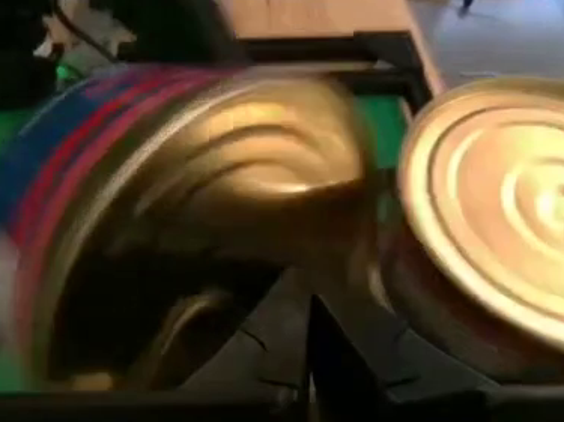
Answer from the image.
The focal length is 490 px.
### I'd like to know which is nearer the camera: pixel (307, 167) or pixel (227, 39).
Pixel (307, 167).

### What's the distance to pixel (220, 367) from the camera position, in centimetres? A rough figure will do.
Around 6 cm.

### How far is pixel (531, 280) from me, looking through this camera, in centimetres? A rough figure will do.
Around 12 cm.

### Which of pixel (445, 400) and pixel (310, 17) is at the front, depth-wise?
Pixel (445, 400).

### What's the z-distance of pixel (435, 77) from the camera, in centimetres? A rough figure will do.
Around 48 cm.

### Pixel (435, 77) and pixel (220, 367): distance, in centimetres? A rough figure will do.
Around 48 cm.

